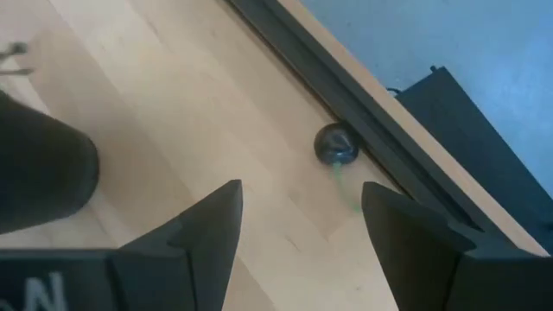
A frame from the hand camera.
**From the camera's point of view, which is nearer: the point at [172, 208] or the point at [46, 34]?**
The point at [172, 208].

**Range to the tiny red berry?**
No tiny red berry in view, so I can't say.

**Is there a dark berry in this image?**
Yes.

